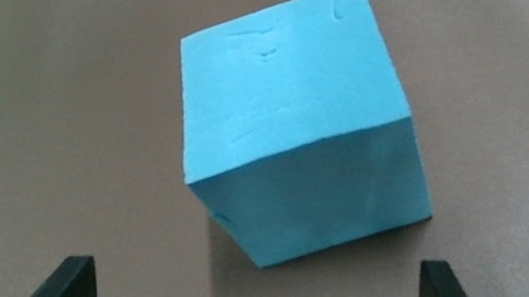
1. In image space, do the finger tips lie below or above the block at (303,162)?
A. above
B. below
B. below
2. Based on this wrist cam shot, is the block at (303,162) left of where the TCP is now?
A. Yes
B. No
B. No
